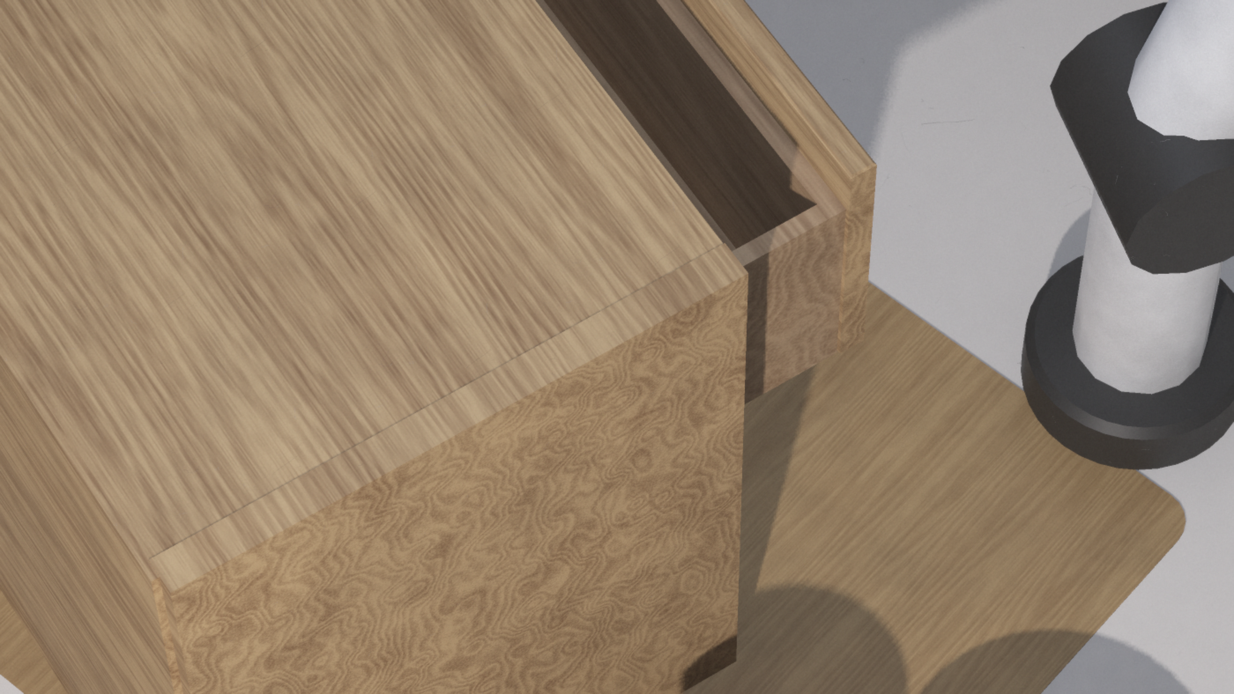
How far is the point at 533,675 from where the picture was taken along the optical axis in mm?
1856

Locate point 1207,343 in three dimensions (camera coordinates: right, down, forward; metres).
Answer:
(0.262, -0.002, 2.005)

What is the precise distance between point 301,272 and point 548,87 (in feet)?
0.41

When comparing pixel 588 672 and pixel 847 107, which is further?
pixel 847 107

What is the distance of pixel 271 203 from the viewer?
170.8 cm

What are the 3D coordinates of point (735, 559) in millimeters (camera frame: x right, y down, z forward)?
(49, 89, 1882)

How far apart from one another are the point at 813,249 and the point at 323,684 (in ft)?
0.84

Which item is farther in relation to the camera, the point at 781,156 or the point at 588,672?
the point at 588,672

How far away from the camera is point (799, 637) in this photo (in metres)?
1.97

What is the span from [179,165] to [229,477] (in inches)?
5.46

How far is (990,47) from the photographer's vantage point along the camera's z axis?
2.13 meters

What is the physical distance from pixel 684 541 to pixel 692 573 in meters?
0.03

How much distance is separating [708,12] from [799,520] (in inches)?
11.94

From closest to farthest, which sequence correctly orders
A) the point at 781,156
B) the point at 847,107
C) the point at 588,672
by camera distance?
the point at 781,156, the point at 588,672, the point at 847,107

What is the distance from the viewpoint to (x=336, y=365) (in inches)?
65.79

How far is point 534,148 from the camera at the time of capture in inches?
67.71

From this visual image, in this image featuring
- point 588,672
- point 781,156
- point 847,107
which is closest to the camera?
point 781,156

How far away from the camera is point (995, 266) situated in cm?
206.8

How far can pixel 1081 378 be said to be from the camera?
2.00m

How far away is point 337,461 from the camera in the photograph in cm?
165.0

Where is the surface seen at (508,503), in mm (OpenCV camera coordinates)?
(-41, 60, 1722)

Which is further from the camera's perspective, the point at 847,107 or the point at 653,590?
the point at 847,107

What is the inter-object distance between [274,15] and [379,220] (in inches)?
4.10
